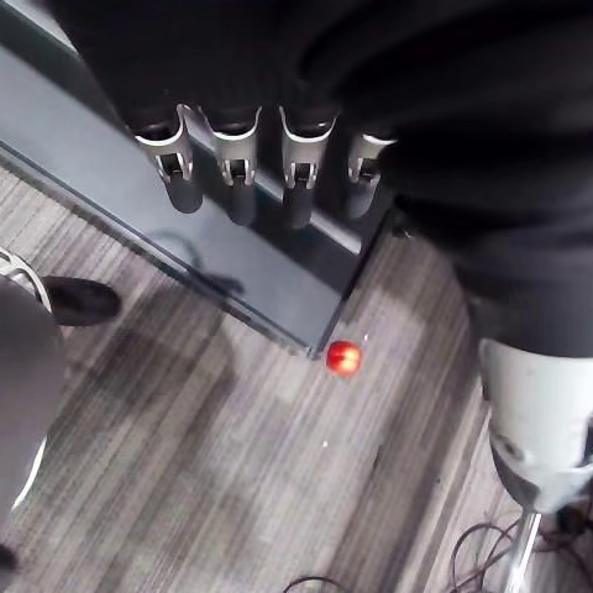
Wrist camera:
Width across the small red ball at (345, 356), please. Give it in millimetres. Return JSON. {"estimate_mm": 64}
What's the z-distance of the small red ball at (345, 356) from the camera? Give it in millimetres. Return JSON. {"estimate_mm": 639}
